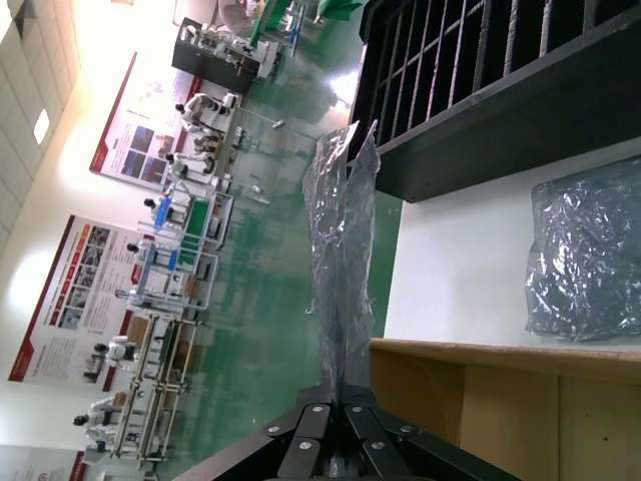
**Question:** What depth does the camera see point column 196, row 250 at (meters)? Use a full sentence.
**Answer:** The camera is separated from point column 196, row 250 by 6.08 metres.

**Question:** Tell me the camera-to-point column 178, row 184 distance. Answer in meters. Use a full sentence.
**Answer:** The distance between the lens and point column 178, row 184 is 6.42 metres.

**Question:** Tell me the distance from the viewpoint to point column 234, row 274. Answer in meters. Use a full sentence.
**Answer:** The depth of point column 234, row 274 is 5.26 metres.

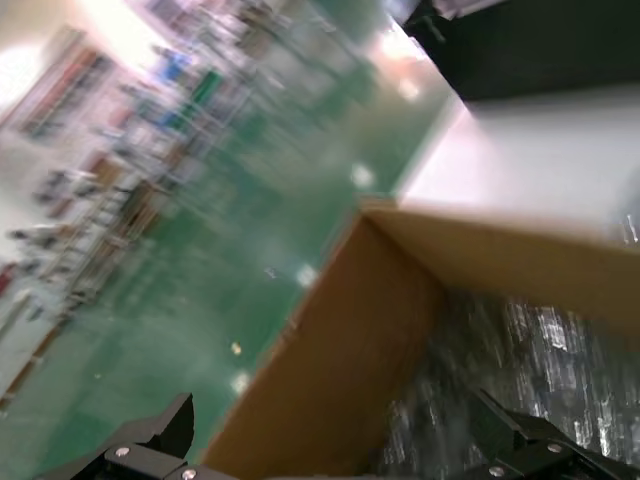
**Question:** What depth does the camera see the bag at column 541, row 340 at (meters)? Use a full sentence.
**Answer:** The camera is separated from the bag at column 541, row 340 by 0.30 metres.

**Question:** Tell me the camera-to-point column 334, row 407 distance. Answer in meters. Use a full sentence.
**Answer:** The distance between the lens and point column 334, row 407 is 0.32 metres.

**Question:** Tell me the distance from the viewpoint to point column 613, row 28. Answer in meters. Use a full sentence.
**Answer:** The depth of point column 613, row 28 is 0.32 metres.

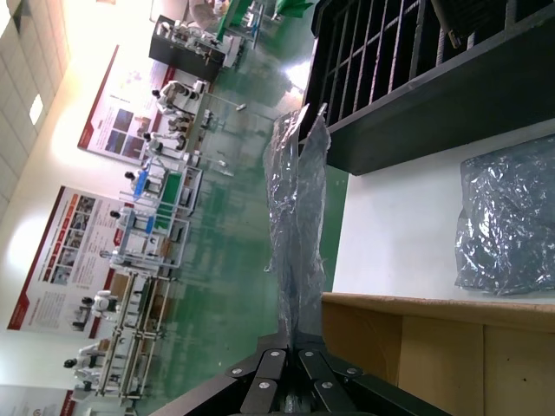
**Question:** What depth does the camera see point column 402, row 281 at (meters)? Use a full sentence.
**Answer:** The camera is separated from point column 402, row 281 by 0.51 metres.

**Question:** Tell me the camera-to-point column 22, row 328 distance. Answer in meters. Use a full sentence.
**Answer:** The distance between the lens and point column 22, row 328 is 5.73 metres.

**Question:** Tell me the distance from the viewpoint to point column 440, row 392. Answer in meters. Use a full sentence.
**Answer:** The depth of point column 440, row 392 is 0.40 metres.

